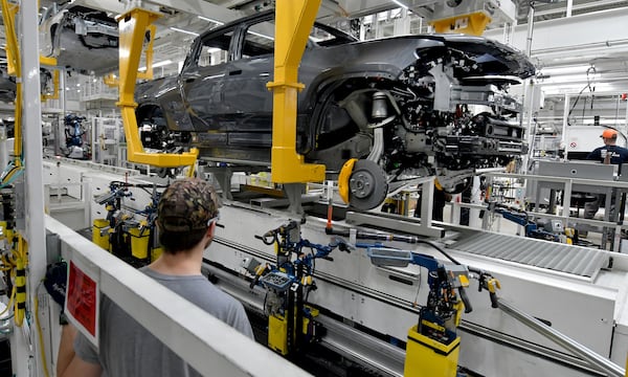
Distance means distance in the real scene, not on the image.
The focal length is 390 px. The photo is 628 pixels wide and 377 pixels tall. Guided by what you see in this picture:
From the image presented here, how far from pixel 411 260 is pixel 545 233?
6.26 feet

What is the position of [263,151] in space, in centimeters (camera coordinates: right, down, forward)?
(-54, -40, 418)

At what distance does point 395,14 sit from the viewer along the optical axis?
5.36 meters

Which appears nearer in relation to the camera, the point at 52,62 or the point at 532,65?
the point at 532,65

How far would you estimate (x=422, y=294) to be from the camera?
8.09ft

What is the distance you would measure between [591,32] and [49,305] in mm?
7244

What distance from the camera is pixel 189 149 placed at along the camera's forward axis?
5.25 metres

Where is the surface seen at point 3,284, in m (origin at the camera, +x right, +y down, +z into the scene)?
(-1.84, 0.57, 2.32)

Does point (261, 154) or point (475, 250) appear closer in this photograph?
point (475, 250)

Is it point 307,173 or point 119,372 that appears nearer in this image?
point 119,372

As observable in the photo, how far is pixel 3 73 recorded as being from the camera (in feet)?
21.5

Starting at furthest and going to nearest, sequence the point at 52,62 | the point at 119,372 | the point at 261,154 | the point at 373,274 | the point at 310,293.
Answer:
the point at 52,62 → the point at 261,154 → the point at 310,293 → the point at 373,274 → the point at 119,372

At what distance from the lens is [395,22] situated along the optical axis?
5766 millimetres

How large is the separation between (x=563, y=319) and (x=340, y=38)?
304 cm

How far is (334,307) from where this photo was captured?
117 inches

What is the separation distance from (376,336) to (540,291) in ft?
4.40

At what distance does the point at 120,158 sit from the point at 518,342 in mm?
11494

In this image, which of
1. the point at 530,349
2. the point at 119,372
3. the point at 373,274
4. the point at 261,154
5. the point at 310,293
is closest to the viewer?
the point at 119,372

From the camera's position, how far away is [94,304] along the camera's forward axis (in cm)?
102

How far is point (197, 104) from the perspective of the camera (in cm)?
450

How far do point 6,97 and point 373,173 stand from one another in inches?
265

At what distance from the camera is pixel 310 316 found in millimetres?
2898

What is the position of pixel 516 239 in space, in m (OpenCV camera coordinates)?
(1.69, 0.42, 3.27)
